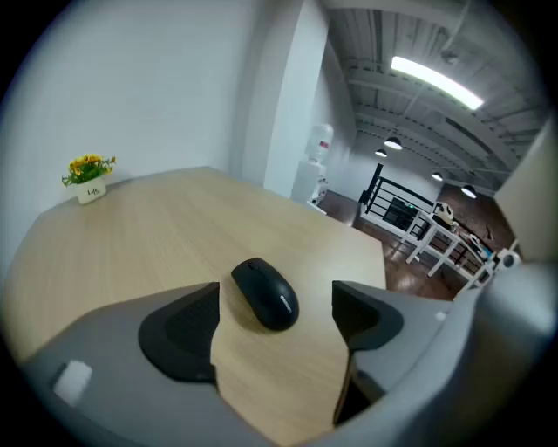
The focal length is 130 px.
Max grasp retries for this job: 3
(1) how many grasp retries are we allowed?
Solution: 3 retries
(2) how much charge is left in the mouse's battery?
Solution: Can't tell the battery level from a photo.
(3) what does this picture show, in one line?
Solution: A wrist camera view of a gripper over a wooden table with a black mouse and a small flower pot, in a large indoor room.
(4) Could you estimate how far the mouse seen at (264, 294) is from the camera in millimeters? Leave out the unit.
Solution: 153
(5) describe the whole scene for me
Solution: A light wood table holds a black computer mouse between the gripper's fingers and a small pot of yellow flowers near the far edge. Behind it are white walls, and to the right the room opens up to a water dispenser, a dark railing and some white furniture. The ceiling is ribbed with a bright strip light and several hanging lamps.
